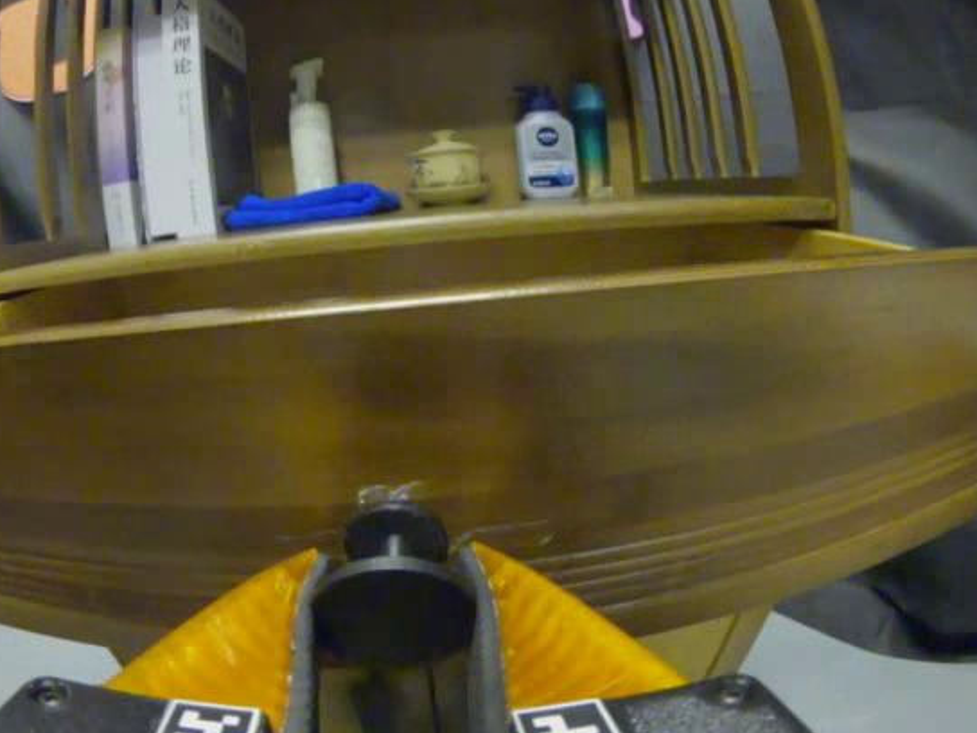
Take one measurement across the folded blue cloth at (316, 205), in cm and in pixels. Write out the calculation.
True size ≈ 14.9 cm
Endpoints: (225, 216), (397, 196)
Size in pixels = √((397 − 225)² + (216 − 196)²) = 173 px
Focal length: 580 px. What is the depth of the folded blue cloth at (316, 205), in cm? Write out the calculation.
Distance = focal length × true size ÷ size in pixels = 580 × 14.9 ÷ 173 = 50.0 cm
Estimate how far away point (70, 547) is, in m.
0.132
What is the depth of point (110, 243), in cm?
46.6
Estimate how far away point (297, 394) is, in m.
0.118
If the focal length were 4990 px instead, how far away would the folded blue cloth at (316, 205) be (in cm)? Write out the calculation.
Distance = focal length × true size ÷ size in pixels = 4990 × 14.9 ÷ 173 = 429.8 cm
